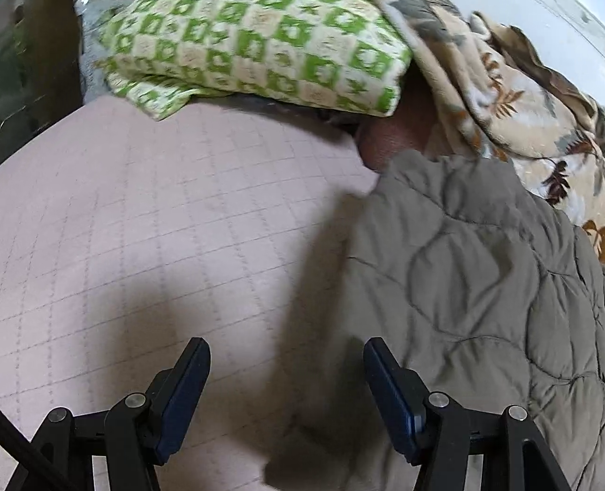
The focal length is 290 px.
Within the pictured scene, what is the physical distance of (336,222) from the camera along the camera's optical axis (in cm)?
30.6

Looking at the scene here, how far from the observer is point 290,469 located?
0.325 ft

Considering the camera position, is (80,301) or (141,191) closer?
(80,301)

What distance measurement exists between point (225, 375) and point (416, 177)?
210 millimetres

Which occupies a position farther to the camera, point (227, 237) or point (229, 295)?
point (227, 237)

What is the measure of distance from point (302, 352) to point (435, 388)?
100mm

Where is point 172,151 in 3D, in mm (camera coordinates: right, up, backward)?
(-160, 120, -321)

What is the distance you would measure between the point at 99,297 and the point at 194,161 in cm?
19.6

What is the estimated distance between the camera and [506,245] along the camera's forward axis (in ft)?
0.55

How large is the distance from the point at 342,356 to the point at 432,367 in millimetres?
51

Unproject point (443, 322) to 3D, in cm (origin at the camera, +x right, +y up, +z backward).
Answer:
(8.1, -4.2, -14.6)

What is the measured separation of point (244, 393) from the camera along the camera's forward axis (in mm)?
166

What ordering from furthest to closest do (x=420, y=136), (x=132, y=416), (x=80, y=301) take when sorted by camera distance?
(x=420, y=136)
(x=80, y=301)
(x=132, y=416)

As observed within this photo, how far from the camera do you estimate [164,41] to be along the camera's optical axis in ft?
1.02

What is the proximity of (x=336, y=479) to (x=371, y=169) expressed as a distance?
0.42m

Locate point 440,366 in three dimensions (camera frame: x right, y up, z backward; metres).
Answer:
(0.075, -0.063, -0.132)

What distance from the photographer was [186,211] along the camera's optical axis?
0.863 feet

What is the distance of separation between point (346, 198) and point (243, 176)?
0.12 metres

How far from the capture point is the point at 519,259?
0.517ft

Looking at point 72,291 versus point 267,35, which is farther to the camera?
point 267,35

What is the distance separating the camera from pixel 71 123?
0.34 meters

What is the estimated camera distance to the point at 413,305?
0.15 meters

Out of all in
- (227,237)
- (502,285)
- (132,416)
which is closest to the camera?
(132,416)
